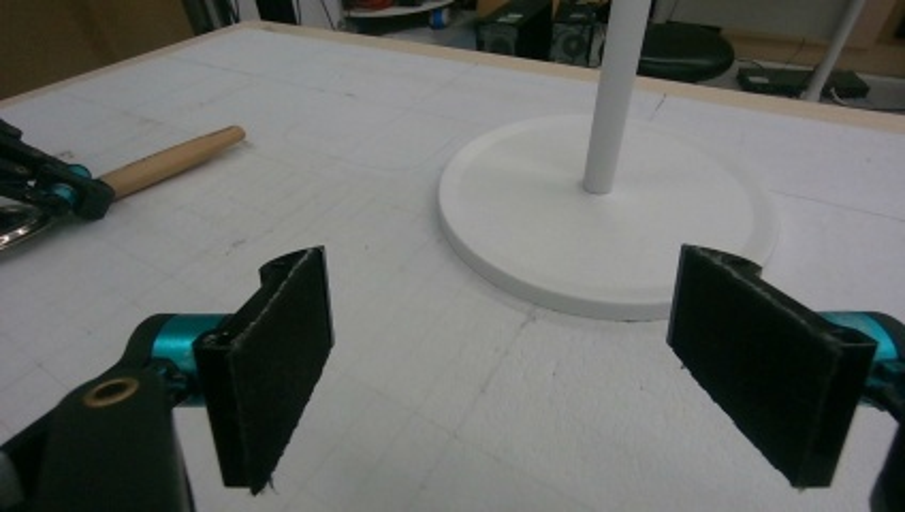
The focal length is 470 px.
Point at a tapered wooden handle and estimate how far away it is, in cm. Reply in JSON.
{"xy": [169, 161], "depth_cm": 34.7}
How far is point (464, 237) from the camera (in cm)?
26.7
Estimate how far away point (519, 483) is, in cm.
17.6
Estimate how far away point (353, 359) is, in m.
0.222
